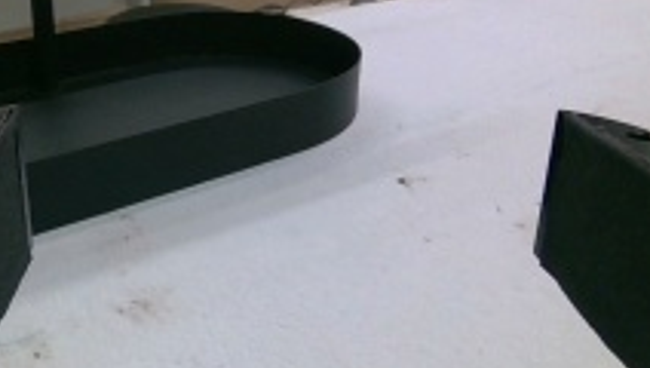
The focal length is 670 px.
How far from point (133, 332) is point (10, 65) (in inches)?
8.73

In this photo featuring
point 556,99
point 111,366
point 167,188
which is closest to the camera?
point 111,366

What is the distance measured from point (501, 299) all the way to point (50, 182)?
16.0 centimetres

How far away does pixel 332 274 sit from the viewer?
23.3 cm

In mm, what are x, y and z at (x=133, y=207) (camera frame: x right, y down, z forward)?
(-78, 10, 265)

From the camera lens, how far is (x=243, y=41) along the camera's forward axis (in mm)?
416

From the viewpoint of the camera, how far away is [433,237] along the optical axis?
10.04 inches

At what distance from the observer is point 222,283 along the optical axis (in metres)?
0.225

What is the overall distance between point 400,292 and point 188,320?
0.069 m

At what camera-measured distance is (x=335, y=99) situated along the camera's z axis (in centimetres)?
31.5

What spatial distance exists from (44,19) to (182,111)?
0.307 ft

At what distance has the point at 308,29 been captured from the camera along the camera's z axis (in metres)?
0.398

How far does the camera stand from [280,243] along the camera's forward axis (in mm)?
247

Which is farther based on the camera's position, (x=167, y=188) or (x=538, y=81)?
(x=538, y=81)

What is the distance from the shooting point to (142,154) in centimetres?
25.6

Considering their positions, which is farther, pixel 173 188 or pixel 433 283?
pixel 173 188

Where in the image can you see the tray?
(182, 115)

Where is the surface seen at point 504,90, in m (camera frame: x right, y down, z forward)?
(0.100, -0.054, 0.394)
